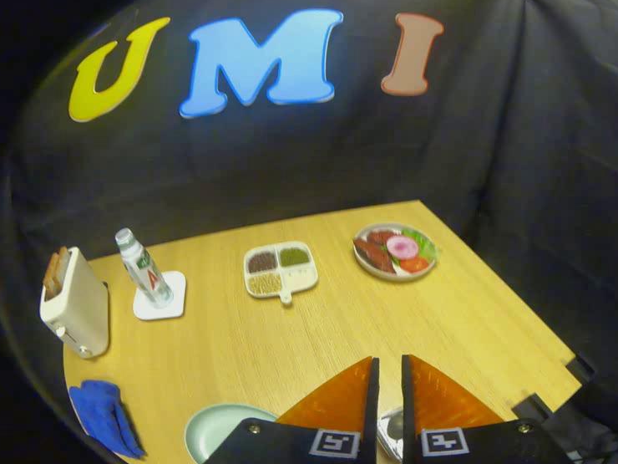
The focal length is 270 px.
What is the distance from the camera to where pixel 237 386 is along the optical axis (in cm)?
36.9

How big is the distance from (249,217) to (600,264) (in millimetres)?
1035

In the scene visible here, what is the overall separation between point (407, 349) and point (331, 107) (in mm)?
609

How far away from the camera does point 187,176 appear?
0.60m

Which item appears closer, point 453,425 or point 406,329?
point 453,425

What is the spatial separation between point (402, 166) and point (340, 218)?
0.26 metres

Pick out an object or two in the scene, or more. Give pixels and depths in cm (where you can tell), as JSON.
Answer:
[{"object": "wooden table", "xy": [253, 353], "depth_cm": 43.4}, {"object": "pale green plate", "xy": [217, 427]}]

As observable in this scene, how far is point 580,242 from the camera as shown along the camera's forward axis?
0.47 meters

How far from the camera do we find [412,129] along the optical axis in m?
0.64

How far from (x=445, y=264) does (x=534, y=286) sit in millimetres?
420

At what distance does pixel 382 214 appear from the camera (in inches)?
33.88

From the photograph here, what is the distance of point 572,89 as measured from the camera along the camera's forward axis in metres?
0.36

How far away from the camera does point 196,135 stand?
53.8cm

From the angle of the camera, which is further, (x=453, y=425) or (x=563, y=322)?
(x=563, y=322)

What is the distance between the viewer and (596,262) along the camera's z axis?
421mm

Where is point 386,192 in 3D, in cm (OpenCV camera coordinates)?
(22.4, -13.5, 76.8)

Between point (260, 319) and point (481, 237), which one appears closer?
point (260, 319)

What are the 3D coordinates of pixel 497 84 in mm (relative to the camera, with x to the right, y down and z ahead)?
(514, -546, 551)
